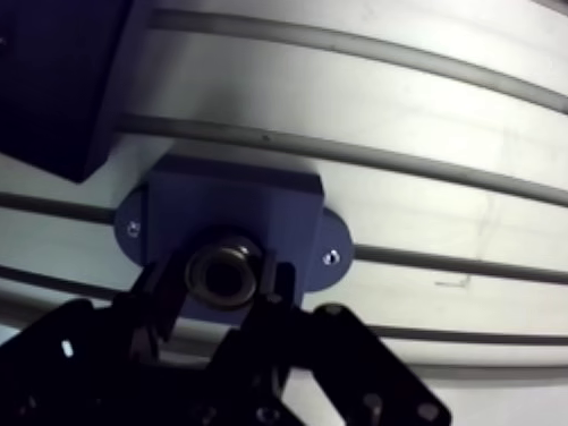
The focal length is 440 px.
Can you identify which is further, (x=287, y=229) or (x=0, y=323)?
(x=0, y=323)

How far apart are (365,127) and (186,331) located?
0.151m

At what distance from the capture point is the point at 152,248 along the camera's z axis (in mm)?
191

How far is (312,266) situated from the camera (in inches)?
8.26

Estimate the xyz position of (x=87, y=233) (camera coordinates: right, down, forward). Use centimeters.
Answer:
(-10.6, 1.1, 21.7)

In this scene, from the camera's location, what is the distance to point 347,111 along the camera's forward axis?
190 mm

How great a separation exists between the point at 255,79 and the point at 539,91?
142mm

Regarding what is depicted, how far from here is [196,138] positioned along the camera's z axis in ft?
0.648

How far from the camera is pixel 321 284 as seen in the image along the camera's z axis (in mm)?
214

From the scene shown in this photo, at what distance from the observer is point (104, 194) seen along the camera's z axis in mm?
208

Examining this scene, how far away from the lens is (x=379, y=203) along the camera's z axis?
0.685ft

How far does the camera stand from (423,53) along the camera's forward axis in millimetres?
184

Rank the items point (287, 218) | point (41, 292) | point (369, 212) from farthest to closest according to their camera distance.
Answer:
point (41, 292), point (369, 212), point (287, 218)

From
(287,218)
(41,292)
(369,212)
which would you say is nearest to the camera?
(287,218)

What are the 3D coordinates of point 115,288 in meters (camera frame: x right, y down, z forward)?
(-0.096, 0.042, 0.231)

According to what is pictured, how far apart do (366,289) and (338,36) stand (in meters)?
0.130

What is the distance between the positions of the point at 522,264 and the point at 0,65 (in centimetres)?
30.0

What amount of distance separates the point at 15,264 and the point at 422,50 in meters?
0.251

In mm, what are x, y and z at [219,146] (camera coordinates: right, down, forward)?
(-30, -31, 198)

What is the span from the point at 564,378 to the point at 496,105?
21.4 centimetres

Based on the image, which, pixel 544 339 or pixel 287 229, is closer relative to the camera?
pixel 287 229

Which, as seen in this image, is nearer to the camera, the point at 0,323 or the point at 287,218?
the point at 287,218

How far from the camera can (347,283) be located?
228 millimetres
